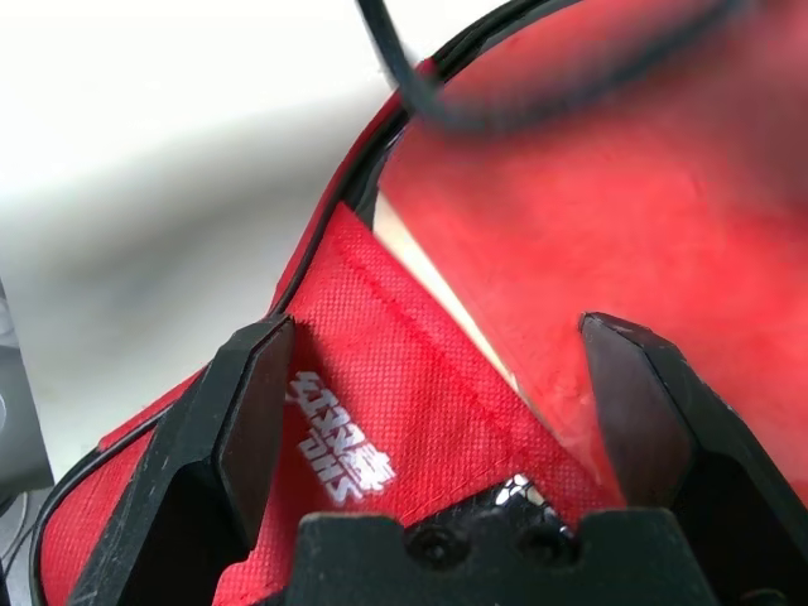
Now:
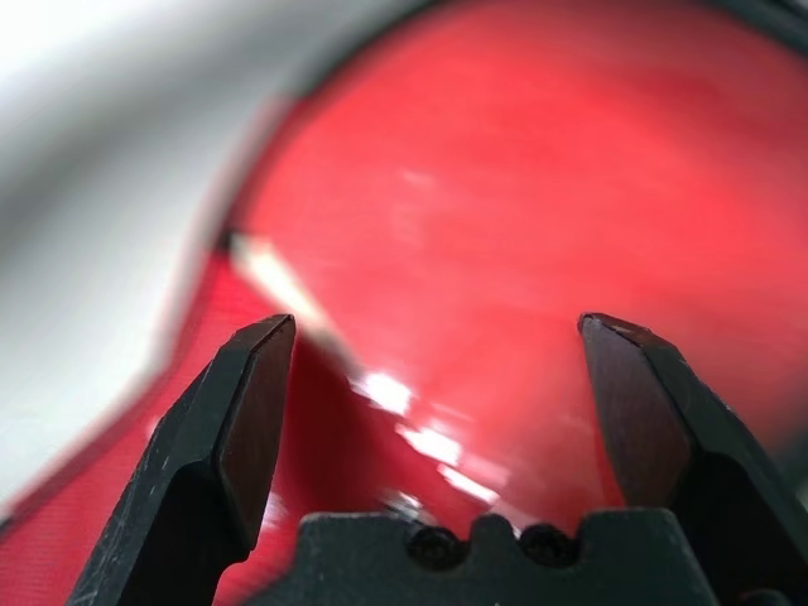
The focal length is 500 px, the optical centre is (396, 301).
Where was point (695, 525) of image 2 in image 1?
on the gripper
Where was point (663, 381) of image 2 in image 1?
on the gripper
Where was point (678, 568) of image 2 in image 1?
on the gripper
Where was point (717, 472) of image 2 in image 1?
on the gripper
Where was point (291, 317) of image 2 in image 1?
moved
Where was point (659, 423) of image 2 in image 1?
on the gripper
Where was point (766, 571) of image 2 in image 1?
on the gripper
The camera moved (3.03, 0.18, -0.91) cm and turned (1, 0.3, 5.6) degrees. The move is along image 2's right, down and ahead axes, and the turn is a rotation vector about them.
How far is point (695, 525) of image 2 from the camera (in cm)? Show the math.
In image 1: it moves with the camera, so can't triangulate
Estimated depth ≈ 7.9 cm
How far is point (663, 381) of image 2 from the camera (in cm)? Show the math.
In image 1: it moves with the camera, so can't triangulate
Estimated depth ≈ 9.1 cm
